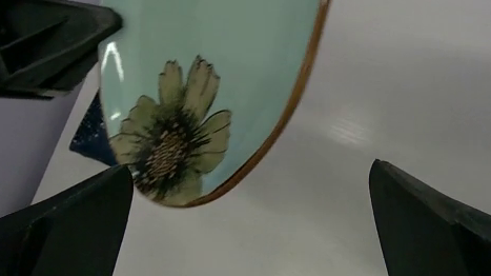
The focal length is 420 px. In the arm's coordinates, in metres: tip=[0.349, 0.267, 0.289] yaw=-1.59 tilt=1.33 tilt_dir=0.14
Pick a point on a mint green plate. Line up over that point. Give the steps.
Mint green plate: at (215, 113)
Where the gripper would land: (428, 241)
Error right in the picture ≈ -0.025 m
Error up in the picture ≈ 0.033 m
Picture right, in the arm's axes = (cos(yaw), sin(yaw)) = (cos(-1.59), sin(-1.59)) = (-0.019, -1.000)
Picture up, in the arm's axes = (-sin(yaw), cos(yaw)) = (1.000, -0.019)
Move = error right × picture right + error up × picture up = -0.025 × (-0.019, -1.000) + 0.033 × (1.000, -0.019) = (0.033, 0.024) m
New position = tip + move = (0.349, 0.267) + (0.033, 0.024) = (0.382, 0.291) m
Length of the move = √(0.033² + 0.024²) = 0.041 m
Lined up before the move (within 0.02 m)? 0.041 ≥ 0.02, so no
